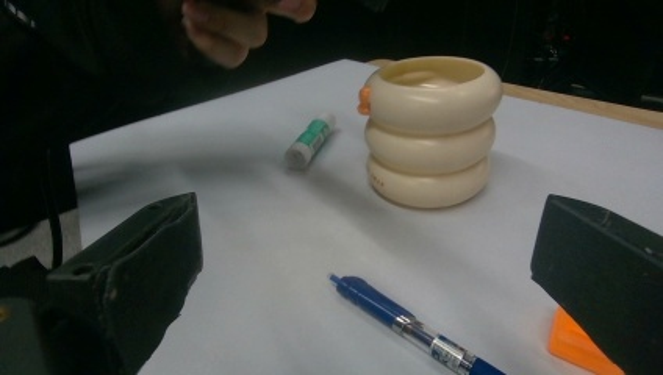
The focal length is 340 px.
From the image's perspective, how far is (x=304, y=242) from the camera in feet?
0.855

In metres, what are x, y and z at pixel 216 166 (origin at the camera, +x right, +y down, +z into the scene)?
(-0.128, -0.023, 0.380)

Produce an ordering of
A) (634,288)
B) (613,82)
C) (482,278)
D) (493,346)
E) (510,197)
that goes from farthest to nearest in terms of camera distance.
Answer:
1. (613,82)
2. (510,197)
3. (482,278)
4. (493,346)
5. (634,288)

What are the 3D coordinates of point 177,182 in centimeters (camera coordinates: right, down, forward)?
(-16.3, -0.5, 36.2)

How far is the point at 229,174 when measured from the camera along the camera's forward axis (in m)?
0.361

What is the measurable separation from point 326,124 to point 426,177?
0.168m

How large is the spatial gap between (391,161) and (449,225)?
0.065 meters

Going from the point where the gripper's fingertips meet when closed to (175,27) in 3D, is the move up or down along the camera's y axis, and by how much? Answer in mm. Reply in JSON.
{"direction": "up", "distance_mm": 120}

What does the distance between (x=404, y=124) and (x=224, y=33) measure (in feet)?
0.442

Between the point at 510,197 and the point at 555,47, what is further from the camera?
the point at 555,47

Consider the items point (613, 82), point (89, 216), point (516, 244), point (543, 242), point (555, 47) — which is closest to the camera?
point (543, 242)

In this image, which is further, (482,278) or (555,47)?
(555,47)

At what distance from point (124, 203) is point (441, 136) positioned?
304 millimetres

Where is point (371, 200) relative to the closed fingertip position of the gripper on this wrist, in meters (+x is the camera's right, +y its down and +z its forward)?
(0.026, 0.005, 0.182)

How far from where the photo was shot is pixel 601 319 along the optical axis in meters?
0.064

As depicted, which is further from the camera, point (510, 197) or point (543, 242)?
point (510, 197)

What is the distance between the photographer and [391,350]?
0.182 m

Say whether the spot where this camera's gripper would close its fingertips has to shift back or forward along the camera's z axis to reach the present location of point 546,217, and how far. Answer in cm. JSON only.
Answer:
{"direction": "back", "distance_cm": 3.6}

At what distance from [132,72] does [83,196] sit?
0.186 metres

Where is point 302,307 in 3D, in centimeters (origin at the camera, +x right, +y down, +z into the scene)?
(-1.8, 7.5, 21.1)

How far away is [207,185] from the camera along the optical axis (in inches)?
13.71

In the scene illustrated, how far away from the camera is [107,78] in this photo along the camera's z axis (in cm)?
25.4

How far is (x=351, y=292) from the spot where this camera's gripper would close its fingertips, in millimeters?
109

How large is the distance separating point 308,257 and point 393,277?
62 mm

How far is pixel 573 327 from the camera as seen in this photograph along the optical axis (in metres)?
0.166

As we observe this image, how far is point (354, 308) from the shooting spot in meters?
0.206

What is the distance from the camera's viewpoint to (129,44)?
0.775 ft
